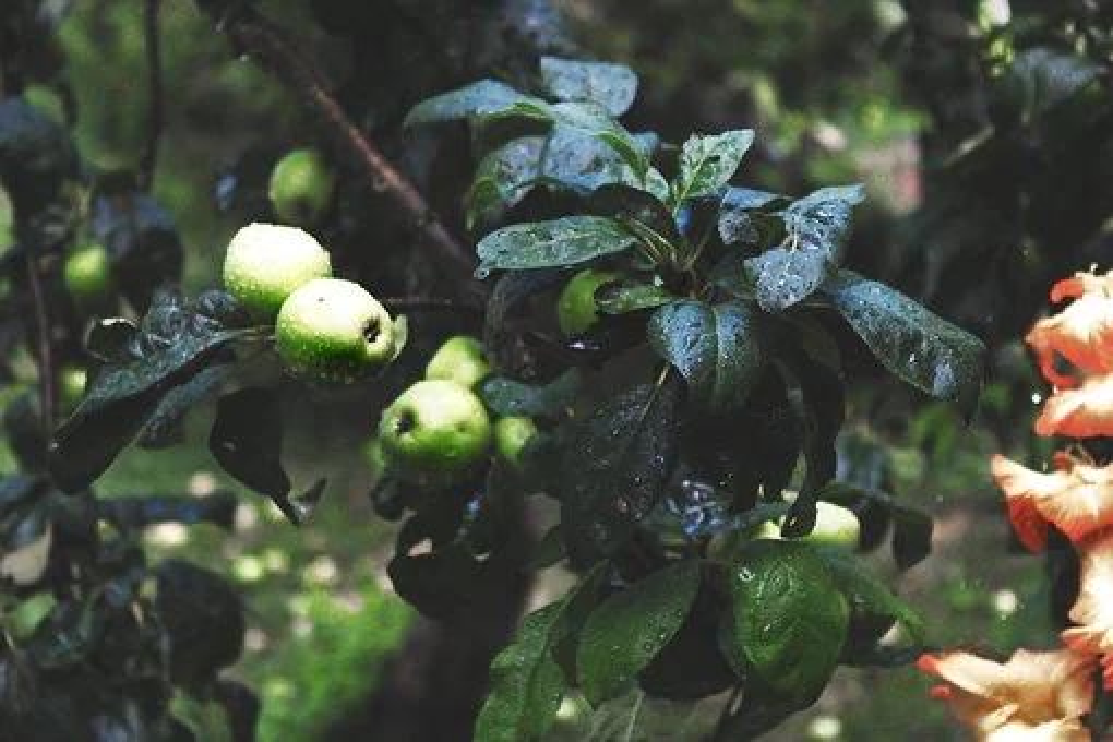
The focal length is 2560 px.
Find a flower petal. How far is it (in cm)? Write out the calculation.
Pixel: (1015, 688)
Endpoints: (917, 664), (1092, 688)
Size in the image = √((1092 − 917)² + (688 − 664)²) = 177 px
True size ≈ 7.9 cm
Depth = focal length × true size / size in the image = 2560 × 7.9 / 177 = 114.3 cm
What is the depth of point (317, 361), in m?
1.07
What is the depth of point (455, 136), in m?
1.36
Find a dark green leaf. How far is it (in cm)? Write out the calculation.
Pixel: (136, 385)
Endpoints: (53, 476), (204, 308)
Size in the image = √((204 − 53)² + (476 − 308)²) = 226 px
True size ≈ 9.8 cm
Depth = focal length × true size / size in the image = 2560 × 9.8 / 226 = 111.0 cm
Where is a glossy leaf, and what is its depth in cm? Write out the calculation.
Pixel: (616, 470)
Endpoints: (572, 559), (664, 385)
Size in the image = √((664 − 572)² + (559 − 385)²) = 197 px
True size ≈ 8.3 cm
Depth = focal length × true size / size in the image = 2560 × 8.3 / 197 = 107.9 cm
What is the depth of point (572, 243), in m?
1.07
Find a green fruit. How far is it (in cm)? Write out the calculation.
Pixel: (334, 332)
Endpoints: (276, 326), (396, 339)
Size in the image = √((396 − 276)² + (339 − 326)²) = 121 px
True size ≈ 5.0 cm
Depth = focal length × true size / size in the image = 2560 × 5.0 / 121 = 105.8 cm
